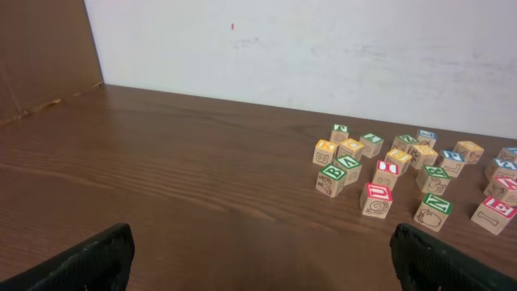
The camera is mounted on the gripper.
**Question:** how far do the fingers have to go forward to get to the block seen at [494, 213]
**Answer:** The block seen at [494, 213]: 17.8 centimeters.

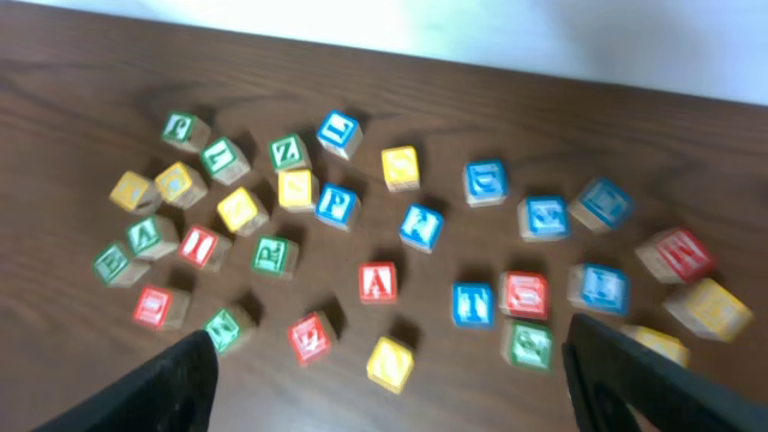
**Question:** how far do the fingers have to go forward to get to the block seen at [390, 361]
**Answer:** The block seen at [390, 361]: 16.4 centimeters.

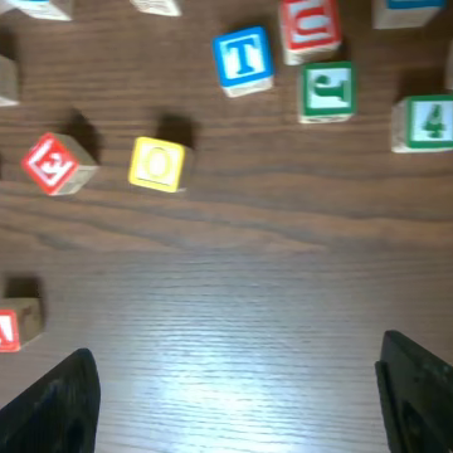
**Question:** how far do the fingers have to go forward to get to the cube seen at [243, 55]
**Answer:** The cube seen at [243, 55]: 18.7 centimeters.

